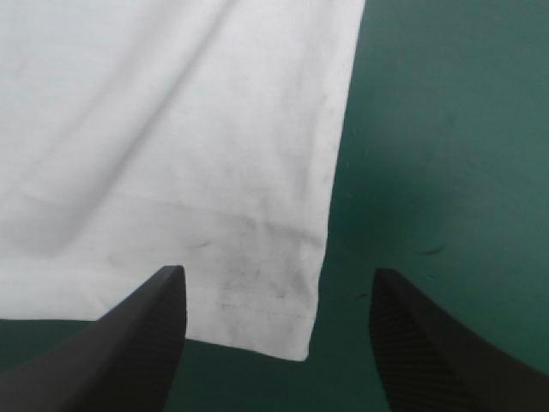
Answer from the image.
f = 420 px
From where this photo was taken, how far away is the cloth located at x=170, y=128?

156 millimetres

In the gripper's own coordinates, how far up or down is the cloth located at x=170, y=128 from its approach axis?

38 millimetres up

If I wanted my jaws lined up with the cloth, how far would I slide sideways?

40 millimetres left

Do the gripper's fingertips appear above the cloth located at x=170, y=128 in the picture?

no

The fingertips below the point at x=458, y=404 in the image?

no

